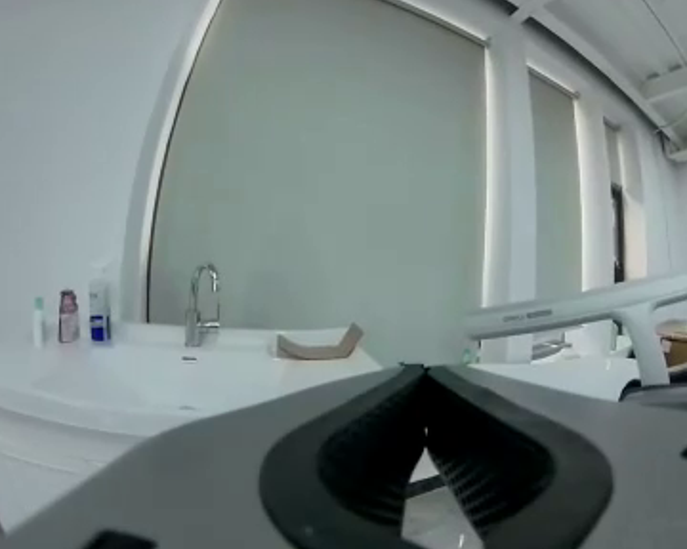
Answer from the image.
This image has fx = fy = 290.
Depth estimate for the squeegee at pixel <619, 302>, please. [meters] Format: JSON
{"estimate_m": 0.13}
Assess if point <315, 252> is at a larger distance from the camera than point <541, 239>. Format: JSON
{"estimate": false}
Camera-to-point <195, 155> range? [meters] Format: JSON
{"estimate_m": 1.09}
Is the gap between the camera and point <478, 0> smaller than 2.4 metres? Format: JSON
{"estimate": true}
How far is the squeegee at pixel <619, 302> to point <239, 206>? [meters] Format: JSON
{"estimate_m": 1.21}
Please report the distance between the lens and point <420, 25>. [meters] Format: JSON
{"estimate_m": 1.29}
Which is at a greater distance from the camera, point <453, 258> or point <239, 206>? Format: JSON
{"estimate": "point <453, 258>"}
What's the as-the-crow-flies distance from point <478, 0> to point <195, 155>? [meters] Format: JSON
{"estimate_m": 1.88}
